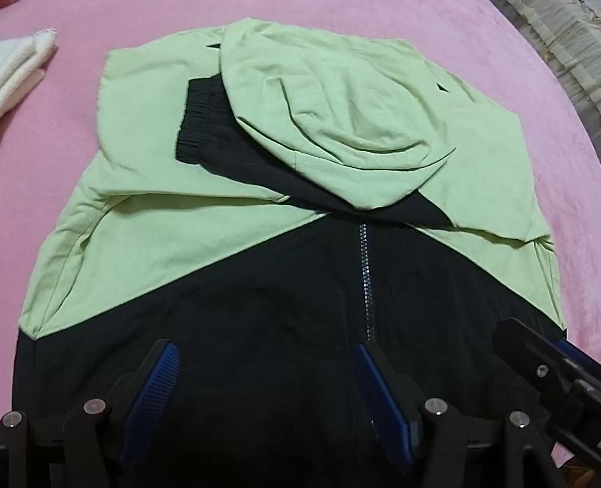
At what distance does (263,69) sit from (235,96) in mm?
57

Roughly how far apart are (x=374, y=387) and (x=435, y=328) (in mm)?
169

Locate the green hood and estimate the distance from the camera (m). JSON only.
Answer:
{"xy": [347, 125], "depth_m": 0.279}

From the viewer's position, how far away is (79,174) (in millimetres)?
248

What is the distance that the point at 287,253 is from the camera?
23.9 centimetres

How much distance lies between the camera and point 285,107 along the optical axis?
28.2 centimetres

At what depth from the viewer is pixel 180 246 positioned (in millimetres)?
223

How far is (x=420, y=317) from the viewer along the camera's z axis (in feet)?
0.78

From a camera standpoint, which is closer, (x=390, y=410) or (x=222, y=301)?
(x=390, y=410)

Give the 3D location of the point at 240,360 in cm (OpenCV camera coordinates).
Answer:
(-4.2, 8.2, 20.6)

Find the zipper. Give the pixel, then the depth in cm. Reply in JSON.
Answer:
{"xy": [365, 281], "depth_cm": 24.1}

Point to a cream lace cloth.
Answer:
[590,54]

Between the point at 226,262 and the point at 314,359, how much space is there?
9.7 cm

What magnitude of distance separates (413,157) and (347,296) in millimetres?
149

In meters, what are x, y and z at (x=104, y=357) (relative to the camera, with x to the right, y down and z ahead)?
(-0.143, 0.082, 0.185)

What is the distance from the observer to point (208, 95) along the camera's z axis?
0.917ft

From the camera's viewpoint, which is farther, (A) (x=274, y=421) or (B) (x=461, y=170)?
(B) (x=461, y=170)

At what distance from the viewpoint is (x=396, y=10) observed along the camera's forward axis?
45.8 centimetres

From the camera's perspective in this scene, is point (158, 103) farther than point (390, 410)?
Yes

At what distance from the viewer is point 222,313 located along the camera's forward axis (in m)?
0.21
